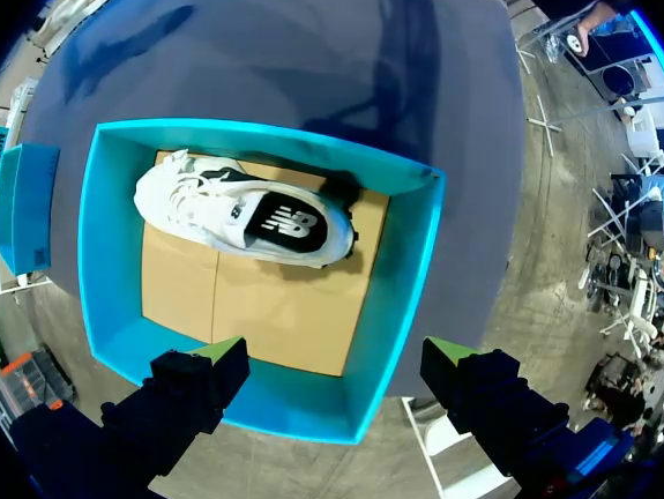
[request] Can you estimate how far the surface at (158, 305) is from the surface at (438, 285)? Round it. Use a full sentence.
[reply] The surface at (438, 285) and the surface at (158, 305) are 0.44m apart.
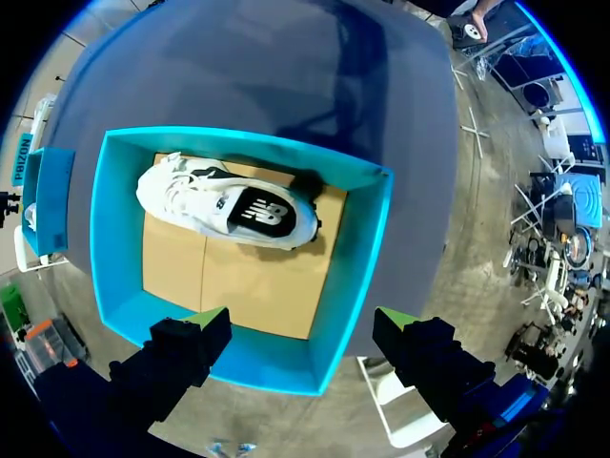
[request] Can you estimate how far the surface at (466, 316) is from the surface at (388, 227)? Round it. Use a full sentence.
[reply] The surface at (388, 227) and the surface at (466, 316) are 1.92m apart.
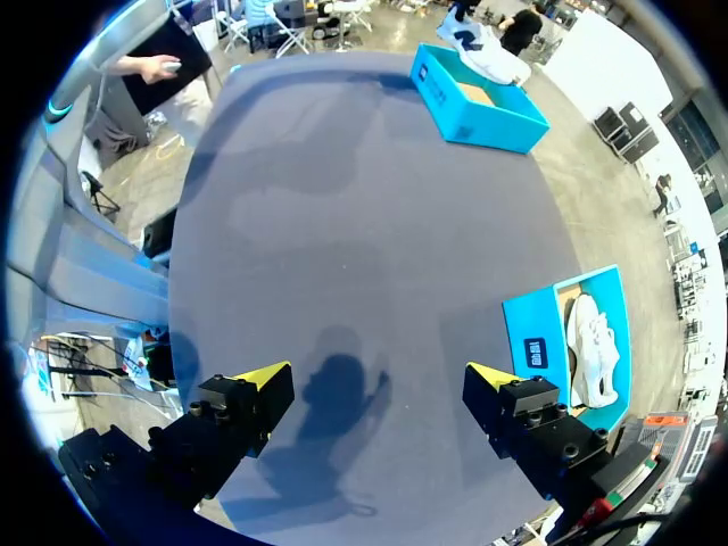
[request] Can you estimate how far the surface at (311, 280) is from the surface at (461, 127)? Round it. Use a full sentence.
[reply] The surface at (461, 127) and the surface at (311, 280) are 0.48m apart.
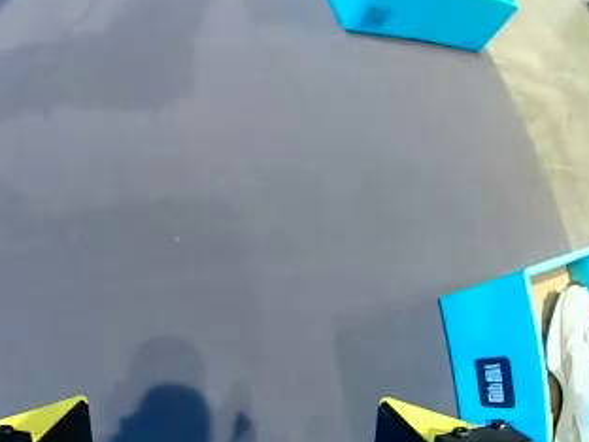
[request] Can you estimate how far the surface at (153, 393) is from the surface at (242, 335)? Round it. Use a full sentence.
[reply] The surface at (242, 335) and the surface at (153, 393) are 0.10m apart.
